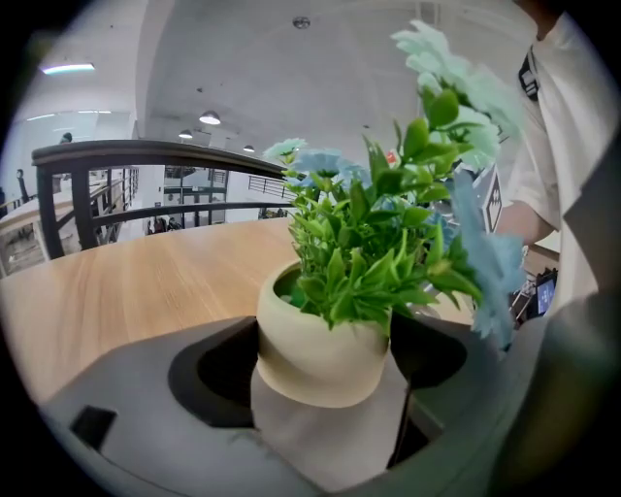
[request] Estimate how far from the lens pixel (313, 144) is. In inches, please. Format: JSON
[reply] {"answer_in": 201.5}
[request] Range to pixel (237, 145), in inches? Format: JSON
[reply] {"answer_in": 194.3}
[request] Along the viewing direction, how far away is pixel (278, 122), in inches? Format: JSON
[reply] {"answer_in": 157.8}
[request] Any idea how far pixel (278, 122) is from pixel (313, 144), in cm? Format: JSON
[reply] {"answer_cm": 160.0}
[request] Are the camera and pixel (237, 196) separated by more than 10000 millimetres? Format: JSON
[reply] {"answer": false}
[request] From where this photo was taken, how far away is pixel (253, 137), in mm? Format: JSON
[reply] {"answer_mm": 4744}
